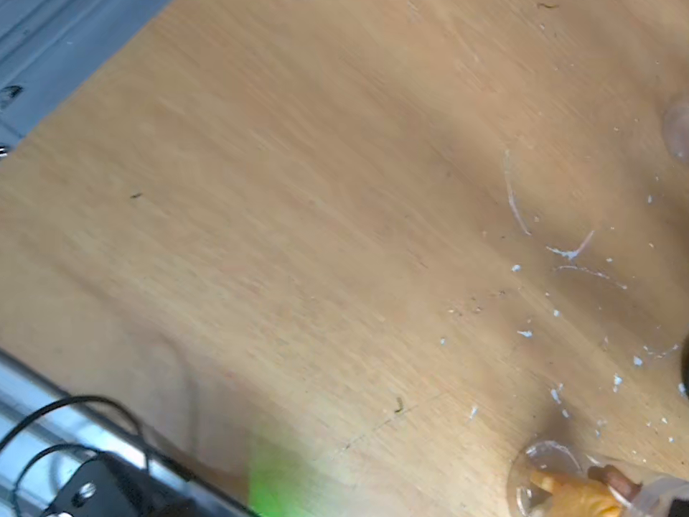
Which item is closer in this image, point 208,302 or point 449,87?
point 208,302

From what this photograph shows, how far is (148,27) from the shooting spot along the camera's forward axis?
1.059 ft

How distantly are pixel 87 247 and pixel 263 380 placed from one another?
121 mm

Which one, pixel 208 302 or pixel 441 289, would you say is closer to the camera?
pixel 208 302

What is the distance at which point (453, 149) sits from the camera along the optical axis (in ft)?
1.149

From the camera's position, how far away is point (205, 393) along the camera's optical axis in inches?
11.77

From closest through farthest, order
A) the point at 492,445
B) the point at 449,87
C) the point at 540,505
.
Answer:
1. the point at 540,505
2. the point at 492,445
3. the point at 449,87

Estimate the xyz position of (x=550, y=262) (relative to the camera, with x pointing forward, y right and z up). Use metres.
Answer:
(0.353, 0.160, -0.003)

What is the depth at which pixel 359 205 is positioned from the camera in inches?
13.03

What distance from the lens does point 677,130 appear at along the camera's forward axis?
378mm

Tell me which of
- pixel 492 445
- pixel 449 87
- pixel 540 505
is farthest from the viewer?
pixel 449 87

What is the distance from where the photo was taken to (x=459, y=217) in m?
0.344

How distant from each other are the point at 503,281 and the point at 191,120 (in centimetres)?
23.3

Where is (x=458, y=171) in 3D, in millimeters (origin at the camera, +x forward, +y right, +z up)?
(349, 87, 60)

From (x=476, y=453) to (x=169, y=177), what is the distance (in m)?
0.259

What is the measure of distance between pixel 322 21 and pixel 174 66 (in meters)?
0.102

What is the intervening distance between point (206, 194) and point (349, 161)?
9.3 cm

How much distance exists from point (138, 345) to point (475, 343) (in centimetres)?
21.1

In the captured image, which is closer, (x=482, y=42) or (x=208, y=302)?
(x=208, y=302)

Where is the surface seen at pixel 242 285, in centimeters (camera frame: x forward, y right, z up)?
(31.1, -5.9, -1.6)

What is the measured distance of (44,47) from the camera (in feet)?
1.045

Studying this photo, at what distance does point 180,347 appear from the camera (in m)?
0.300

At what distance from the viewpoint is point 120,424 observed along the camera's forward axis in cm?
29.0
